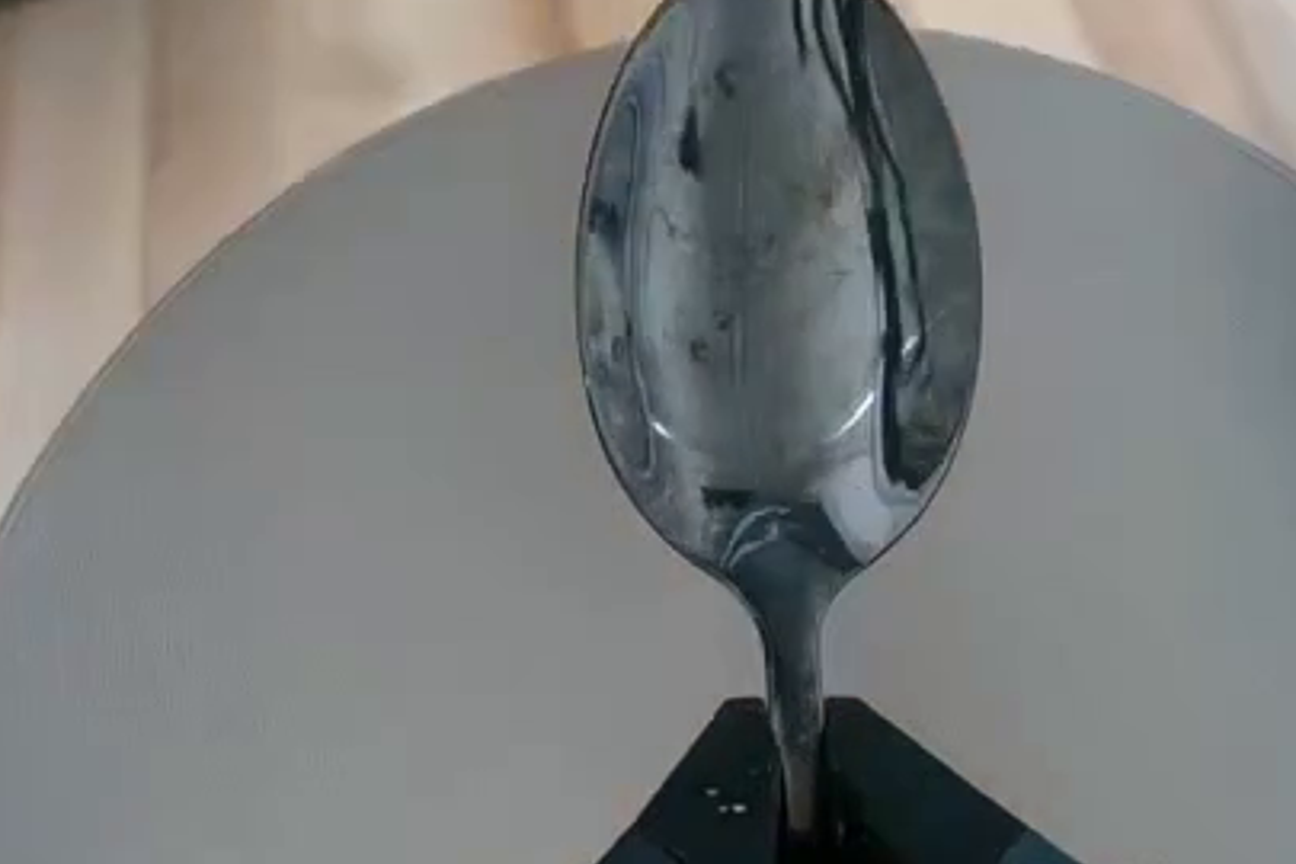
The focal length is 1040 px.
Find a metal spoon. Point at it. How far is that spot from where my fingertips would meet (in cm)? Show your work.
Where the fingertips would meet: pixel (804, 738), depth ≈ 10.9 cm
Metal spoon: pixel (779, 283), depth ≈ 10.0 cm
Forward = object depth - fingertip depth = 10.0 - 10.9 = -0.9 cm
Right of the fingertips ≈ -0.3 cm
Down from the fingertips ≈ -4.5 cm
Straight-line distance = √(forward² + right² + down²) = √((-0.9)² + (-0.3)² + (-4.5)²) = 4.6 cm
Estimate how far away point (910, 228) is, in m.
0.10
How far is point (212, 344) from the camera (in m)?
0.29
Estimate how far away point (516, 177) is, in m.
0.29
